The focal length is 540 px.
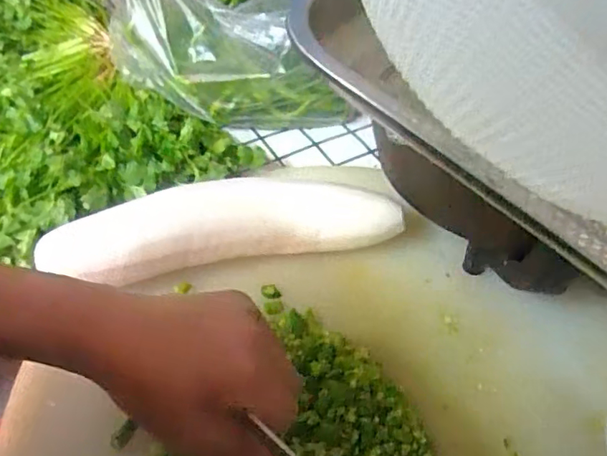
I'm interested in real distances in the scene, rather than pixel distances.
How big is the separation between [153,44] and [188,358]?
1.369 feet

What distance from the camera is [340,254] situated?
46.0 centimetres

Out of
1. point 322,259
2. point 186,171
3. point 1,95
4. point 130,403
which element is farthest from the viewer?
point 1,95

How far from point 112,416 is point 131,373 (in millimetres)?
111

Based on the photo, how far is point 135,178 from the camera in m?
0.511

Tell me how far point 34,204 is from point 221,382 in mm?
330

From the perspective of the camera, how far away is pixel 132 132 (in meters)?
0.544

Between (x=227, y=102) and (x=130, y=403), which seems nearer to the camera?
(x=130, y=403)

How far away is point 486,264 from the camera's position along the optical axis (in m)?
0.448

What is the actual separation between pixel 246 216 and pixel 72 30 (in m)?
0.420

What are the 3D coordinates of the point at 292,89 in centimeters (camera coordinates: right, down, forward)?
(-1.1, -14.4, 55.9)

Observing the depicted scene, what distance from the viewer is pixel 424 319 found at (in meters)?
0.421

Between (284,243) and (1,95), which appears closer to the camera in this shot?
(284,243)

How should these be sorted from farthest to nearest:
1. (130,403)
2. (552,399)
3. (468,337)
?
(468,337) → (552,399) → (130,403)

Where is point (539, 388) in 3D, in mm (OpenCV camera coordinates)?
(168, 113, 381)

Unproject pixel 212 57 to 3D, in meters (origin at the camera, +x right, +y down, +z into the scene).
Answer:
(-0.094, -0.176, 0.554)

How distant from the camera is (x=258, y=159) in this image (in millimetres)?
545

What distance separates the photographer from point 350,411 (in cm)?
35.1

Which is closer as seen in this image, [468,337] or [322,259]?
[468,337]

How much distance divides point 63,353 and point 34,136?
0.357 meters

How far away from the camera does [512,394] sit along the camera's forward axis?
382mm

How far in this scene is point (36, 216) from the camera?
0.489 metres

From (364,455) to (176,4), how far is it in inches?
18.65
